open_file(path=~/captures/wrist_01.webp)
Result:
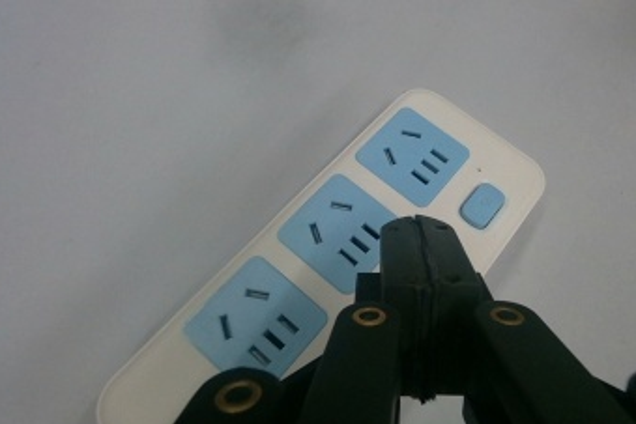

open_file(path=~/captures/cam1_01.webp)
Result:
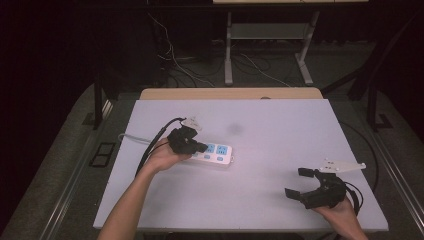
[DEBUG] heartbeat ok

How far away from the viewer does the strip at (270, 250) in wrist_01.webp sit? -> 140 mm.
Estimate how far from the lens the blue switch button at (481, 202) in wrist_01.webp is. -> 152 mm.
